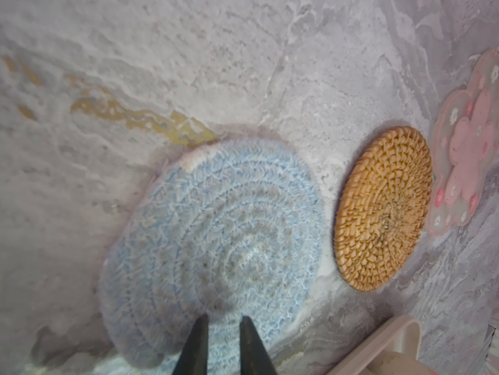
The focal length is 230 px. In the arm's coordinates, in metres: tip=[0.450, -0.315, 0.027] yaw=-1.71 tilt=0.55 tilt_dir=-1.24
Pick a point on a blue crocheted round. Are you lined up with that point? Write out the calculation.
Blue crocheted round: at (216, 249)
Going straight down, the gripper lands at: (209, 311)
Gap right in the image ≈ 0.003 m
Gap up in the image ≈ 0.029 m
Image right, in the arm's axes = (cos(yaw), sin(yaw)) = (cos(-1.71), sin(-1.71)) = (-0.139, -0.990)
Image up, in the arm's axes = (-sin(yaw), cos(yaw)) = (0.990, -0.139)
Move = gap right × image right + gap up × image up = 0.003 × (-0.139, -0.990) + 0.029 × (0.990, -0.139) = (0.028, -0.007) m
Goal = tip + move = (0.450, -0.315) + (0.028, -0.007) = (0.478, -0.322) m
Length of the move = √(0.028² + (-0.007)²) = 0.029 m
Lined up (within 0.02 m)? 0.029 ≥ 0.02, so no
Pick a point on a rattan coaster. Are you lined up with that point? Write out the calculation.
Rattan coaster: at (387, 191)
Going straight down, the gripper lands at: (209, 311)
Gap right in the image ≈ 0.128 m
Gap up in the image ≈ 0.041 m
Image right, in the arm's axes = (cos(yaw), sin(yaw)) = (cos(-1.71), sin(-1.71)) = (-0.139, -0.990)
Image up, in the arm's axes = (-sin(yaw), cos(yaw)) = (0.990, -0.139)
Move = gap right × image right + gap up × image up = 0.128 × (-0.139, -0.990) + 0.041 × (0.990, -0.139) = (0.023, -0.132) m
Goal = tip + move = (0.450, -0.315) + (0.023, -0.132) = (0.473, -0.447) m
Length of the move = √(0.023² + (-0.132)²) = 0.134 m
Lined up (within 0.02 m)? 0.134 ≥ 0.02, so no
